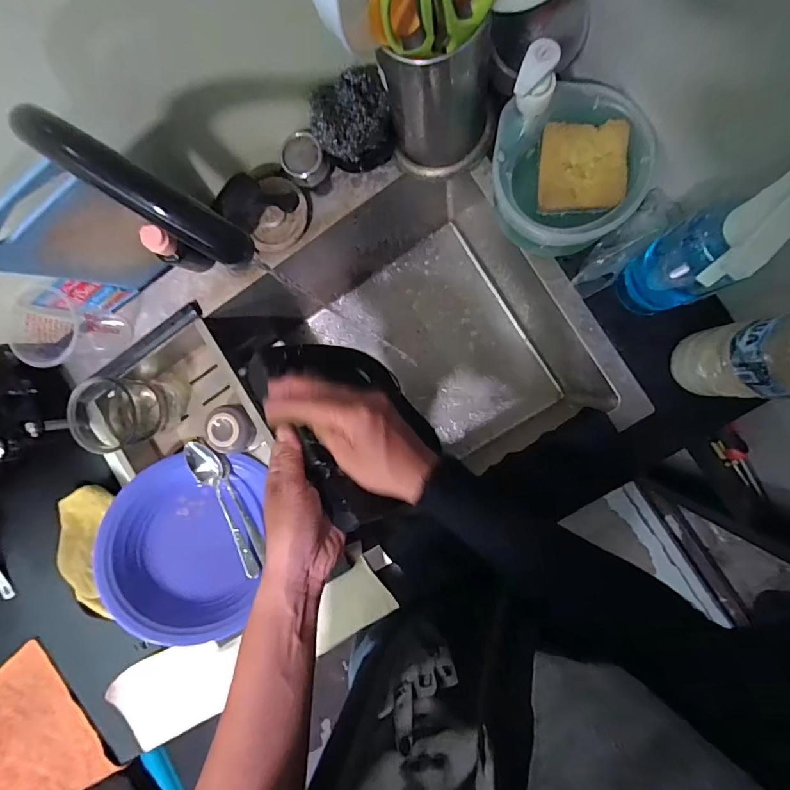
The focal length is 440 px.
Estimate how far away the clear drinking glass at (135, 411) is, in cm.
56.7
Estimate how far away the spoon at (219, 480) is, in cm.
55.3
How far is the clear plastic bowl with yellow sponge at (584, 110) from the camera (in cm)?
43.4
